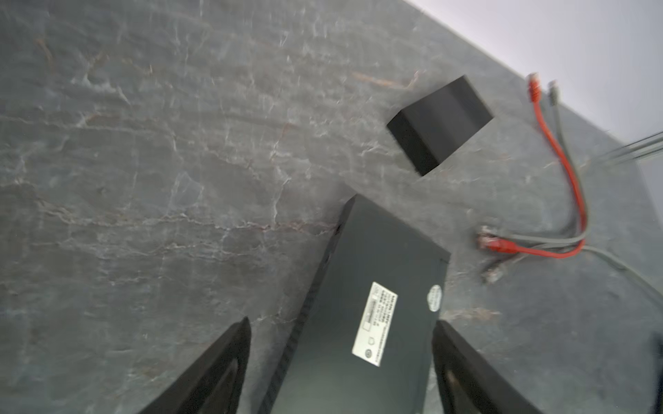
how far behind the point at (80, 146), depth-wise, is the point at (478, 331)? 7.1 cm
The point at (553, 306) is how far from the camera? 27.3 cm
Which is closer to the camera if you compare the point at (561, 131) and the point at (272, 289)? The point at (272, 289)
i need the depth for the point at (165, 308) 14.2 cm
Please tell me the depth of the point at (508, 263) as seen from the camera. 25.3 cm
